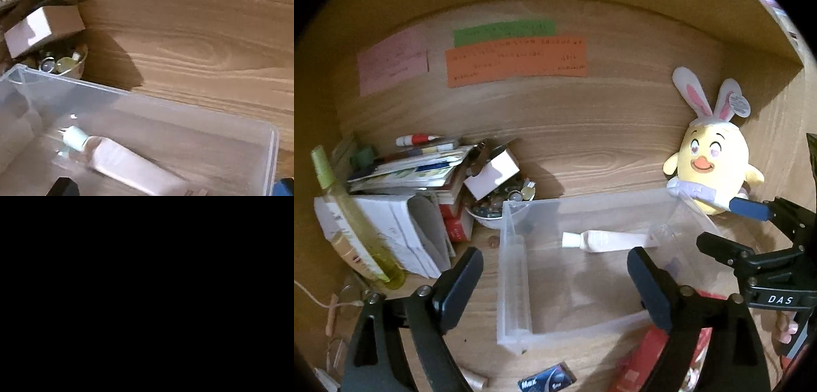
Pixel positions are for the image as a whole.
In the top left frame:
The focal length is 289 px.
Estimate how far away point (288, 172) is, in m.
0.267
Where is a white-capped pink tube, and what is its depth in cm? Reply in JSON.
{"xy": [133, 167], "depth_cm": 25.4}
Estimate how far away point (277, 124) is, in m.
0.332
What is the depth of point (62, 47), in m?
0.329
